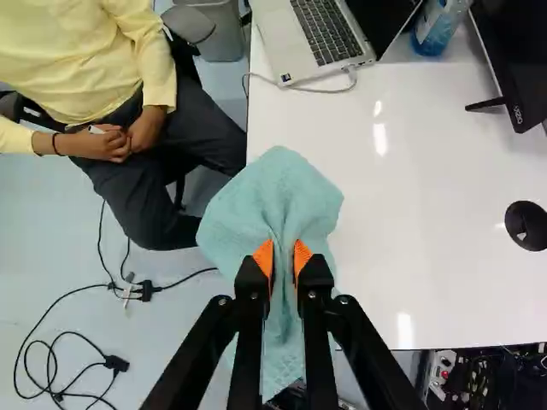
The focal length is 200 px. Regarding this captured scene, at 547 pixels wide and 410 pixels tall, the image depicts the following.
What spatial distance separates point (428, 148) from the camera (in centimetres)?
38.9

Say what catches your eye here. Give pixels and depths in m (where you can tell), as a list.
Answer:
- laptop (321, 38): 0.452 m
- person (95, 110): 0.587 m
- white tabletop (402, 248): 0.343 m
- light green towel (279, 192)
- blue bottle (436, 28): 0.389 m
- monitor (516, 69)

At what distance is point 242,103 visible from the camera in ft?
4.488

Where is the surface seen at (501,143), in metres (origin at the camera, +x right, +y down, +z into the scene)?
(0.428, -0.136, 0.385)

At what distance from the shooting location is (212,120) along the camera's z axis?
2.083ft

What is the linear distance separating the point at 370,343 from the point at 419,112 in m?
0.476

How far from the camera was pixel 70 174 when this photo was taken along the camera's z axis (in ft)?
4.336

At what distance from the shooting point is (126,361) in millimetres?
1031

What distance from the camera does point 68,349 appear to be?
1.057 metres

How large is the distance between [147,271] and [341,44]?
4.346ft

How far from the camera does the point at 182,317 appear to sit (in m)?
1.068

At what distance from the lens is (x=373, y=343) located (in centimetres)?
9.7

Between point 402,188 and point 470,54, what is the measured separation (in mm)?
381

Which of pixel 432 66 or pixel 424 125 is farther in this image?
pixel 432 66

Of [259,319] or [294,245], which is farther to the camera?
[294,245]

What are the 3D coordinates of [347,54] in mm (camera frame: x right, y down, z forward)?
(143, -347, 438)

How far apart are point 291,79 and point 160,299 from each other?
47.71 inches

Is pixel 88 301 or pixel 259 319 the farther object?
pixel 88 301
